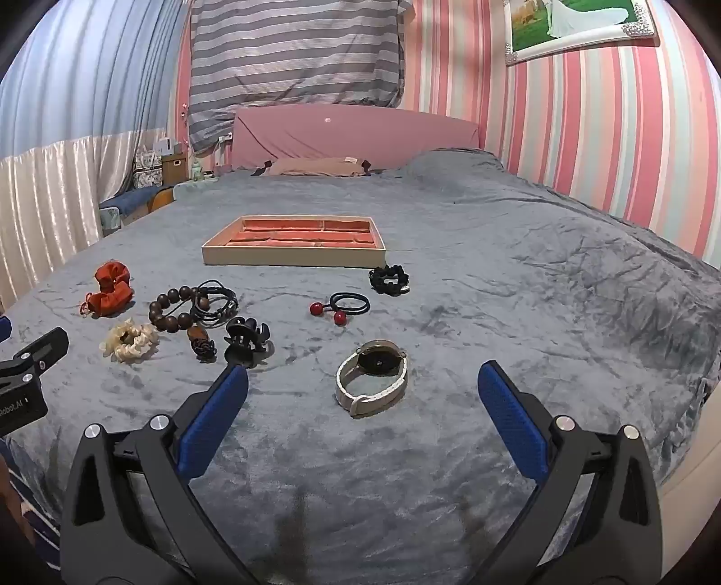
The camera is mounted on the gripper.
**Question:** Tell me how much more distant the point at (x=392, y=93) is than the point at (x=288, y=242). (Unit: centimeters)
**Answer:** 122.9 cm

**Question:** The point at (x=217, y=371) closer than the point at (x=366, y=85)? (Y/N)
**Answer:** Y

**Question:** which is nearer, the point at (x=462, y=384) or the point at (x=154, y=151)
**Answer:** the point at (x=462, y=384)

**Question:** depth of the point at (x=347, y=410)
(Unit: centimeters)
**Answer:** 22.5 cm

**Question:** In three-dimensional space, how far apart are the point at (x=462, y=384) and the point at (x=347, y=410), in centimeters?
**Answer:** 12.1 cm

